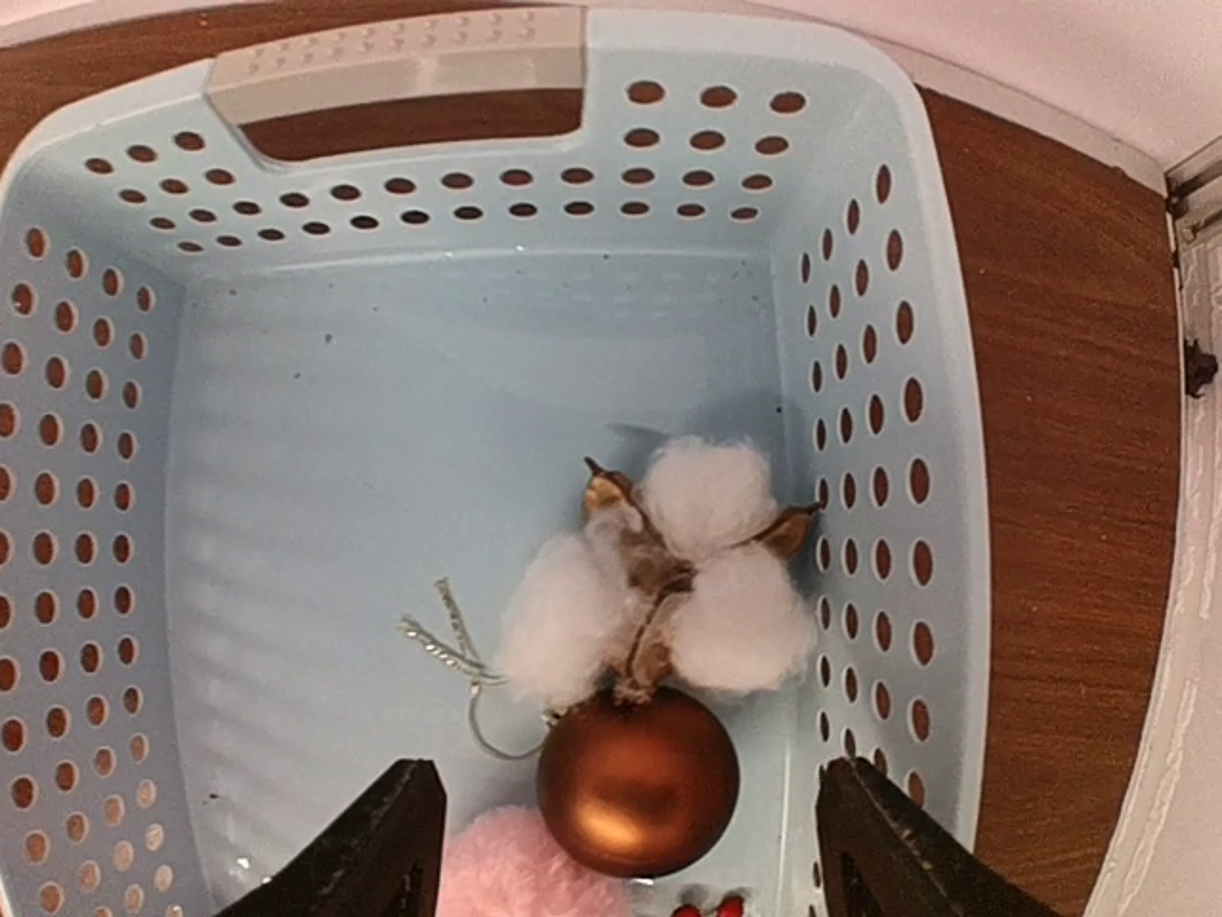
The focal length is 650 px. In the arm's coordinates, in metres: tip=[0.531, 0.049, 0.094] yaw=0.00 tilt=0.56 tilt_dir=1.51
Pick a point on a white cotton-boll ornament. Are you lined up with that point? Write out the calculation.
White cotton-boll ornament: pixel (669, 574)
Where the gripper would land: (623, 731)
Error right in the picture ≈ 0.011 m
Error up in the picture ≈ 0.035 m
Picture right, in the arm's axes = (cos(yaw), sin(yaw)) = (cos(0.00), sin(0.00)) = (1.000, 0.000)
Picture up, in the arm's axes = (-sin(yaw), cos(yaw)) = (0.000, 1.000)
Move = error right · picture right + error up · picture up = 0.011 · (1.000, 0.000) + 0.035 · (0.000, 1.000) = (0.011, 0.035) m
New position = tip + move = (0.531, 0.049) + (0.011, 0.035) = (0.542, 0.084) m
Length of the move = √(0.011² + 0.035²) = 0.037 m
Lined up (within 0.02 m)? 0.037 ≥ 0.02, so no
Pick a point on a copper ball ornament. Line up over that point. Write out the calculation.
Copper ball ornament: pixel (638, 778)
Where the gripper would land: (623, 731)
Error right in the picture ≈ 0.003 m
Error up in the picture ≈ -0.010 m
Picture right, in the arm's axes = (cos(yaw), sin(yaw)) = (cos(0.00), sin(0.00)) = (1.000, 0.000)
Picture up, in the arm's axes = (-sin(yaw), cos(yaw)) = (0.000, 1.000)
Move = error right · picture right + error up · picture up = 0.003 · (1.000, 0.000) + (-0.010) · (0.000, 1.000) = (0.003, -0.010) m
New position = tip + move = (0.531, 0.049) + (0.003, -0.010) = (0.534, 0.039) m
Length of the move = √(0.003² + (-0.010)²) = 0.010 m
Already lined up (within 0.02 m)? 0.010 < 0.02, so yes
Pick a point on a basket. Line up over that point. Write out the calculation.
Basket: pixel (380, 402)
Where the gripper would land: (623, 731)
Error right in the picture ≈ -0.066 m
Error up in the picture ≈ 0.082 m
Picture right, in the arm's axes = (cos(yaw), sin(yaw)) = (cos(0.00), sin(0.00)) = (1.000, 0.000)
Picture up, in the arm's axes = (-sin(yaw), cos(yaw)) = (0.000, 1.000)
Move = error right · picture right + error up · picture up = -0.066 · (1.000, 0.000) + 0.082 · (0.000, 1.000) = (-0.066, 0.082) m
New position = tip + move = (0.531, 0.049) + (-0.066, 0.082) = (0.465, 0.131) m
Length of the move = √((-0.066)² + 0.082²) = 0.105 m
Already lined up (within 0.02 m)? 0.105 ≥ 0.02, so no
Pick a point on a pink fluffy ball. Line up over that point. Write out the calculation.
Pink fluffy ball: pixel (506, 870)
Where the gripper would land: (623, 731)
Error right in the picture ≈ -0.028 m
Error up in the picture ≈ -0.037 m
Picture right, in the arm's axes = (cos(yaw), sin(yaw)) = (cos(0.00), sin(0.00)) = (1.000, 0.000)
Picture up, in the arm's axes = (-sin(yaw), cos(yaw)) = (0.000, 1.000)
Move = error right · picture right + error up · picture up = -0.028 · (1.000, 0.000) + (-0.037) · (0.000, 1.000) = (-0.028, -0.037) m
New position = tip + move = (0.531, 0.049) + (-0.028, -0.037) = (0.503, 0.012) m
Length of the move = √((-0.028)² + (-0.037)²) = 0.046 m
Already lined up (within 0.02 m)? 0.046 ≥ 0.02, so no
